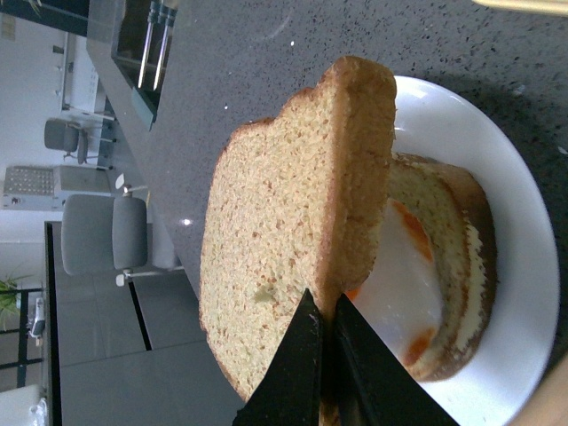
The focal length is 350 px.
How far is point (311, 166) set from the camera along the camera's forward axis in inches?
3.88

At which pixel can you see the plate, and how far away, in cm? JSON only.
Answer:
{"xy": [523, 256], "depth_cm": 13.3}

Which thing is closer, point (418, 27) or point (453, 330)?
point (453, 330)

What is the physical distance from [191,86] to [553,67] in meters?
0.453

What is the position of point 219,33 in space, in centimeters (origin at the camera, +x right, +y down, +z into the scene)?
(-7.8, -22.1, 42.2)

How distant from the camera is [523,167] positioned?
0.130 metres

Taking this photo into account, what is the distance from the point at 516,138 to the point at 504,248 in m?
0.052

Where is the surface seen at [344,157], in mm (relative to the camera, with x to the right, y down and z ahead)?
(15, -15, 86)

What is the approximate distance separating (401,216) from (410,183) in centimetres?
1.5

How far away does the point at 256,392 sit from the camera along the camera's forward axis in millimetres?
64

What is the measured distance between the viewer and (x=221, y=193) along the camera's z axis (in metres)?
0.186

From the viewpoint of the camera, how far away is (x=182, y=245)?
511mm

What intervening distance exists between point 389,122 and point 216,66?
39.4 cm

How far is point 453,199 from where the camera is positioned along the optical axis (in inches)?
5.23

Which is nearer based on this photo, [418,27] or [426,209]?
[426,209]

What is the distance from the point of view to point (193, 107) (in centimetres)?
49.0

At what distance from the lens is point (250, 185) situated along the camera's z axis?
0.148 meters

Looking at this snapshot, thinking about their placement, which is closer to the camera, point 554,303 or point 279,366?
point 279,366
